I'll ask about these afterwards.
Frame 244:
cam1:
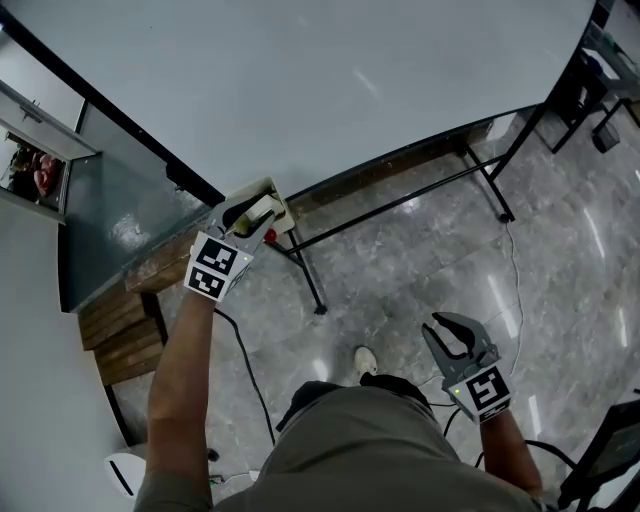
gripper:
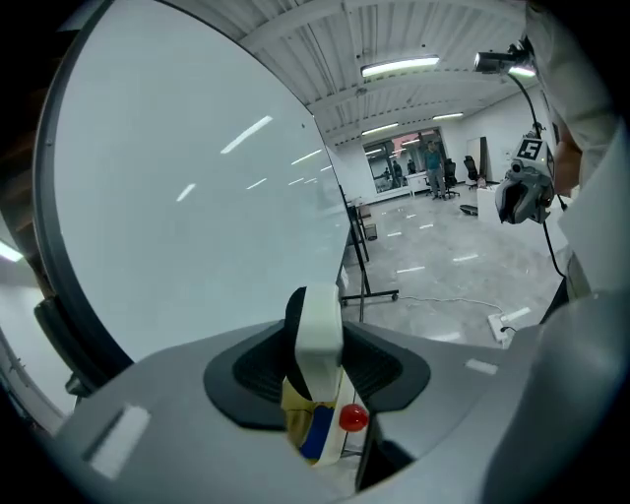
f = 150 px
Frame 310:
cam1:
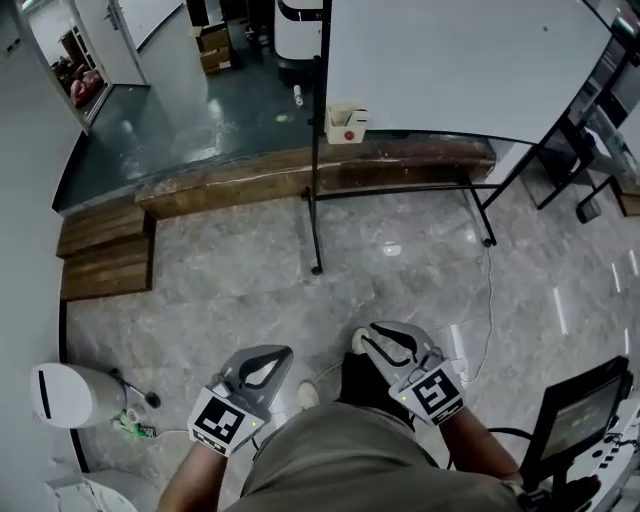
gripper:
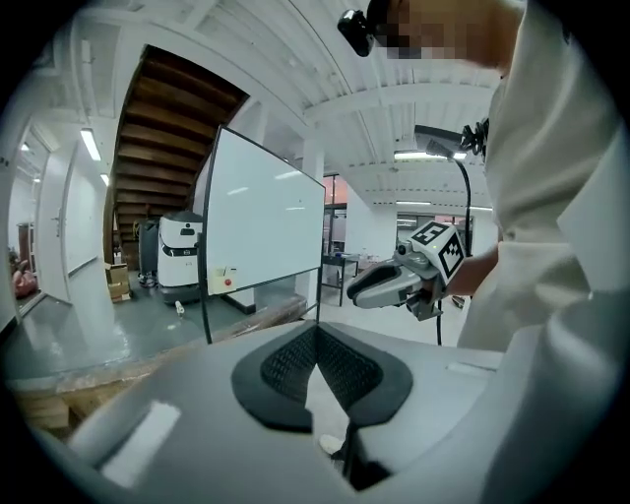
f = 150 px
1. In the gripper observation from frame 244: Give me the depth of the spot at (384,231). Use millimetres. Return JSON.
{"answer_mm": 2917}
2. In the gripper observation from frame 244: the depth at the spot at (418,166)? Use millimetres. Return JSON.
{"answer_mm": 4139}
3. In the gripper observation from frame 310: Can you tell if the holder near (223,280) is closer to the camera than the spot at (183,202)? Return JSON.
{"answer": true}
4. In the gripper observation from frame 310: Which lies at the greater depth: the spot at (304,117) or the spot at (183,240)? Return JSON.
{"answer": "spot at (304,117)"}
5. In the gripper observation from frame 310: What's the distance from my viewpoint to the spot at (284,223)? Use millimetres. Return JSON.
{"answer_mm": 1094}
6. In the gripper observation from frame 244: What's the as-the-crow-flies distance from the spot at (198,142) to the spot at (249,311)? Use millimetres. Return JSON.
{"answer_mm": 232}
